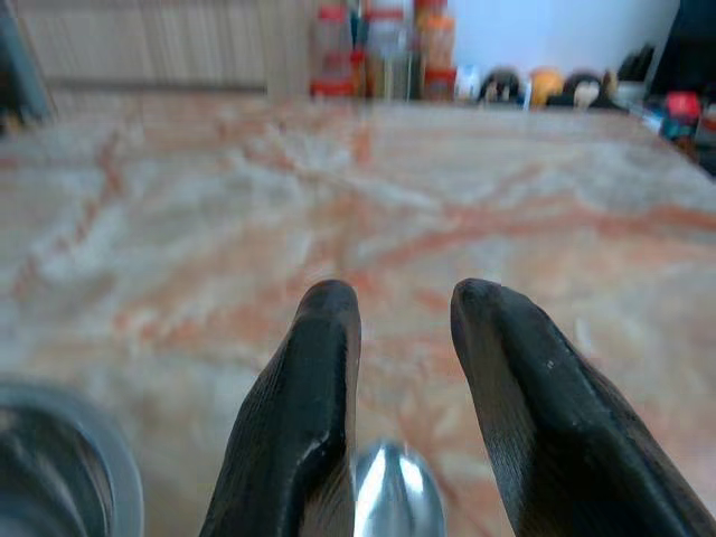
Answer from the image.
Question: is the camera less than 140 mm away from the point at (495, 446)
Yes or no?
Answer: Yes

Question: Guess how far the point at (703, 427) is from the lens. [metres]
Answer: Roughly 0.189 m from the viewpoint.

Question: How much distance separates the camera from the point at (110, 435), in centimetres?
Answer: Approximately 13.6 cm.

